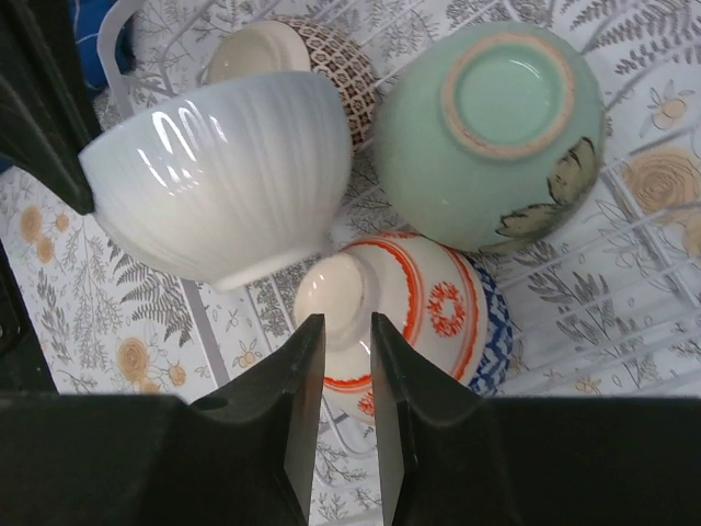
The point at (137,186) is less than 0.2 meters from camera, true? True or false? true
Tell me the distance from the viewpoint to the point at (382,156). 0.227 meters
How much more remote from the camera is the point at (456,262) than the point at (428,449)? 0.178 meters
